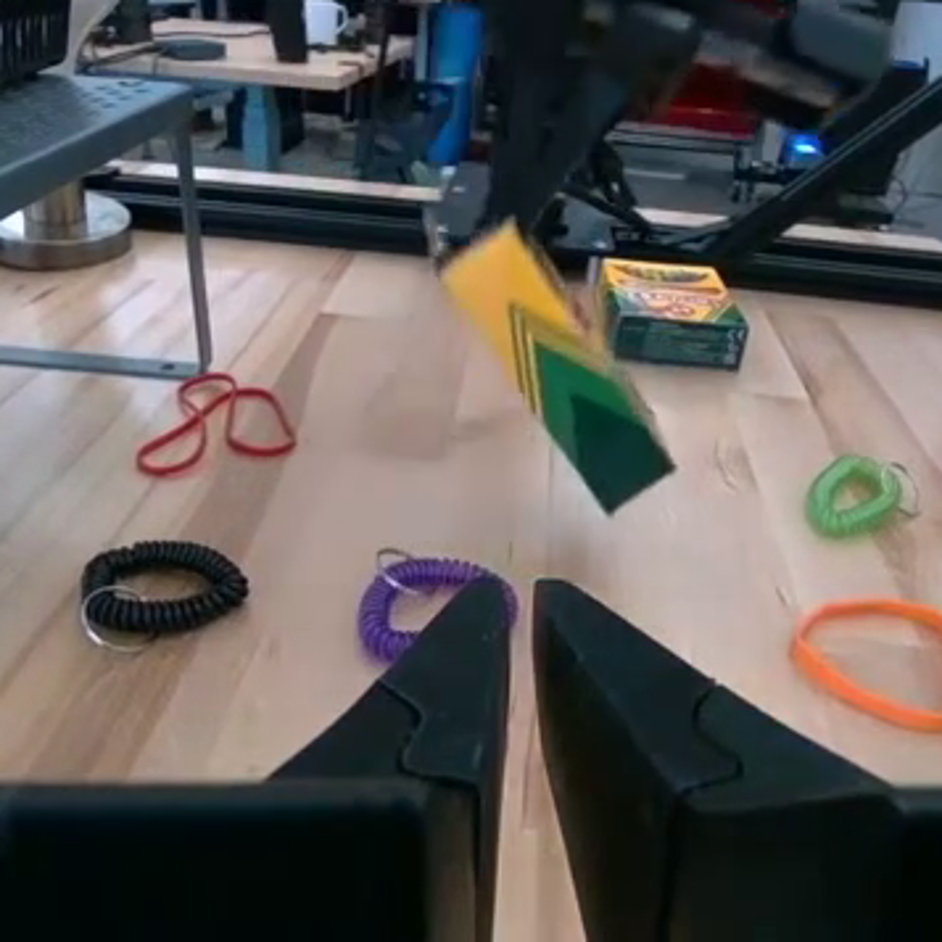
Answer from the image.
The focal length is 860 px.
From the camera's view, to catch the black coil seen at (154, 616) before it topples sideways into the purple coil seen at (418, 573), put the support on its left or right side?
(1) right
(2) left
(1) right

After rotating the photo 90 degrees counterclockwise, is the purple coil seen at (418, 573) lower or higher than the black coil seen at (154, 616)?
(1) higher
(2) lower
(1) higher

